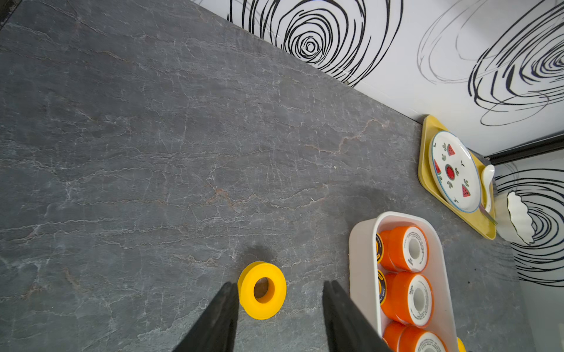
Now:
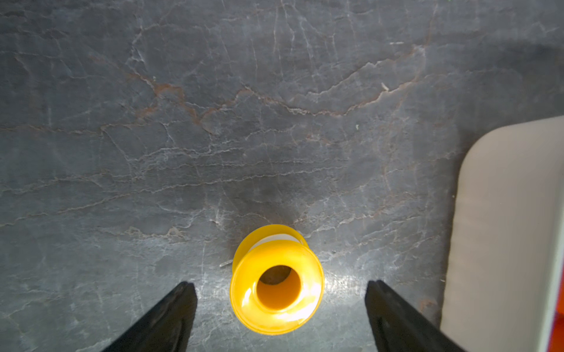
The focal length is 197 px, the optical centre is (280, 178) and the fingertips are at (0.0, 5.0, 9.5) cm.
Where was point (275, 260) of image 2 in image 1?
[263, 274]
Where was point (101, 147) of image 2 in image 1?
[186, 213]
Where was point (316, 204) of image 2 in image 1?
[282, 251]
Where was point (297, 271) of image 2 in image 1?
[273, 282]
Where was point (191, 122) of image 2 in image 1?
[228, 206]
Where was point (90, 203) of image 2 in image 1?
[173, 240]
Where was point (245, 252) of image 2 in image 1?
[249, 270]
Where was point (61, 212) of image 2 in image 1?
[158, 244]
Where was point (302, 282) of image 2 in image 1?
[276, 288]
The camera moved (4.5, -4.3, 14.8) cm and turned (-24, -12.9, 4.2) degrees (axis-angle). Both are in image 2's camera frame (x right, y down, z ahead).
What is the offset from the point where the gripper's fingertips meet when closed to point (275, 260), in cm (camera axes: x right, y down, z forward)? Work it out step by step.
Same point in image 1: (263, 274)
Lens distortion: small
Without the rotation = (263, 274) rotated by (24, 12.9, -4.2) degrees = (311, 184)
Shift in y = 184 - 260 = -76 px
Pixels from centre = 184 - 178 = 6 px
Depth = (focal length * move down - pixels from centre * move ahead) / shift = (197 * (-4.3) - 6 * 14.8) / (-76) = (-847.1 - 88.8) / (-76) = -935.9 / (-76) = 12.3 cm
Right of the camera ~ -0.3 cm
Down from the camera ~ 4.8 cm
From the fingertips = (right, down, depth) - fingertips = (-0.3, 4.8, 12.3) - (0.0, 5.0, 9.5) = (-0.3, -0.2, 2.8) cm
If I closed now, would that point be between the fingertips? no
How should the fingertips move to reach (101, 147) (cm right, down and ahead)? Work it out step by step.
Same point in image 1: (186, 213)
Lens distortion: small
Without the rotation = (186, 213) rotated by (24, 12.9, -4.2) degrees = (235, 134)
Shift in x = 235 - 101 = 134 px
Pixels from centre = 235 - 280 = -45 px
Depth = (focal length * move right - pixels from centre * move ahead) / shift = (197 * 4.5 - (-45) * 14.8) / 134 = (886.5 - (-666)) / 134 = 1552.5 / 134 = 11.6 cm
Right of the camera = (x - centre x) * depth / focal length = (101 - 280) * 11.6 / 197 = -10.5 cm
Down from the camera = (y - centre y) * depth / focal length = (147 - 178) * 11.6 / 197 = -1.8 cm
From the fingertips = (right, down, depth) - fingertips = (-10.5, -1.8, 11.6) - (0.0, 5.0, 9.5) = (-10.5, -6.8, 2.1) cm
If I closed now, would that point be between the fingertips? no
